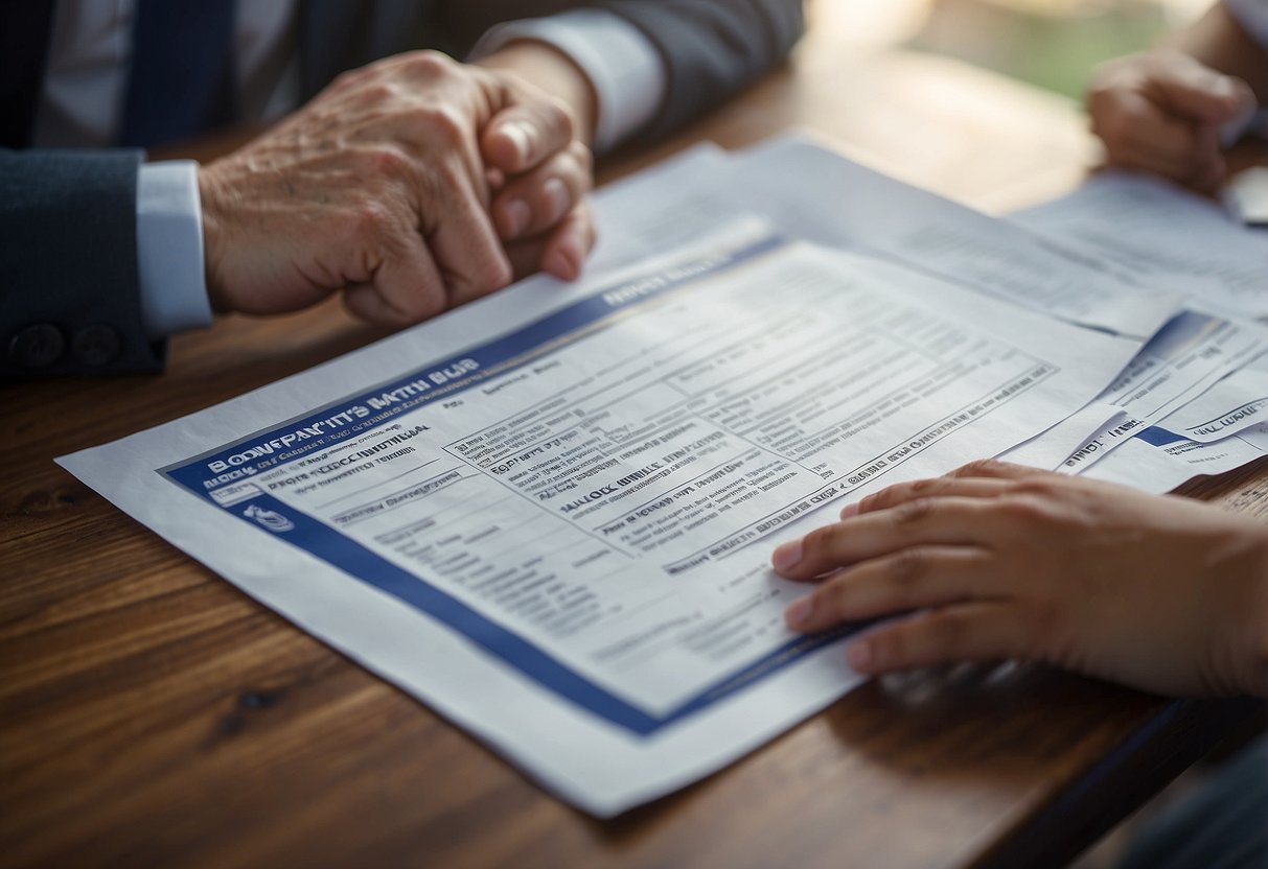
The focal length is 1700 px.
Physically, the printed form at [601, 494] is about 265 mm in length.
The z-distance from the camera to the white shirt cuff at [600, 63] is 689 mm.
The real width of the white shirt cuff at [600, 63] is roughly 70 mm.
